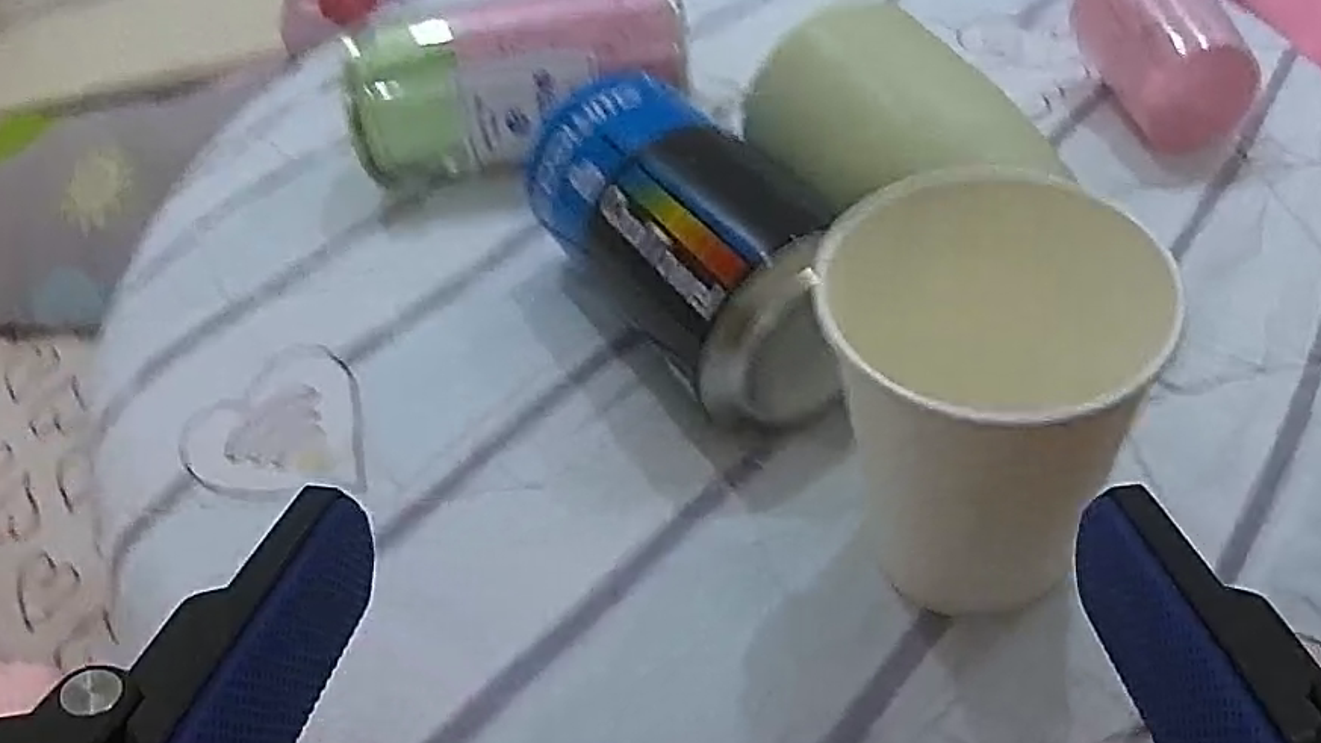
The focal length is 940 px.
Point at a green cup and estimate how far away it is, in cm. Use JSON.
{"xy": [860, 105], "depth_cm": 27.3}
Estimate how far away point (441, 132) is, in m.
0.343
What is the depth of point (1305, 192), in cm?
31.0
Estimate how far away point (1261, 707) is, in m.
0.066
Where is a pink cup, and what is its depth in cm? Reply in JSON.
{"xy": [1155, 29], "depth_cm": 32.2}
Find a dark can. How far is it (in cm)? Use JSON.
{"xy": [683, 220], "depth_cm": 24.5}
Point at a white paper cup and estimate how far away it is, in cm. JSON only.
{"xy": [1003, 315], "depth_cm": 20.2}
